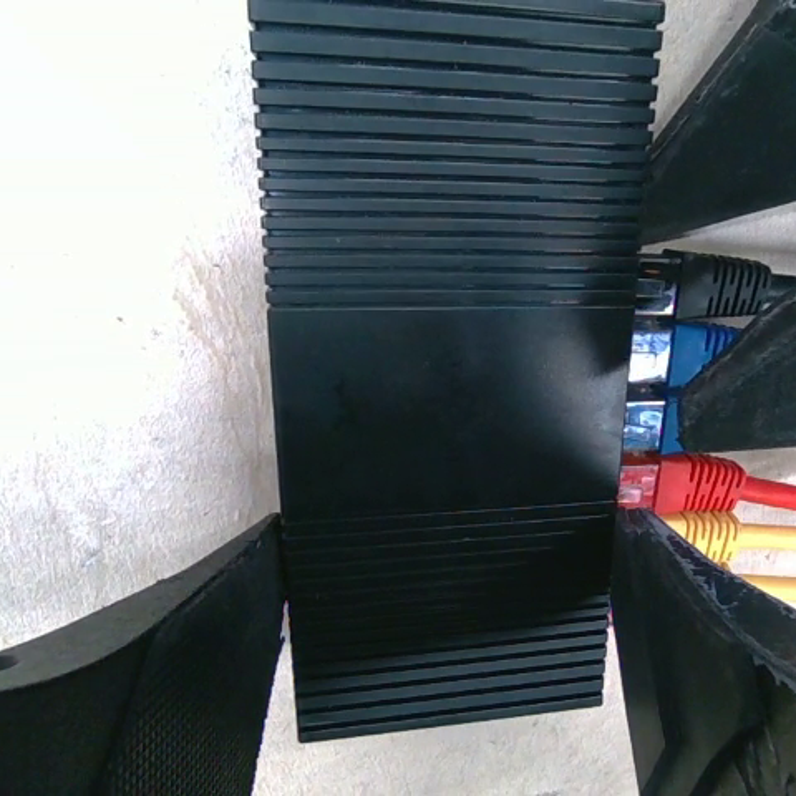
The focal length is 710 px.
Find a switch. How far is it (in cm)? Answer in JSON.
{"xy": [451, 365], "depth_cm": 12.6}
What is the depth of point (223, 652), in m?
0.097
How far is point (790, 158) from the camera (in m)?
0.143
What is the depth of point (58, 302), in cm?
13.3
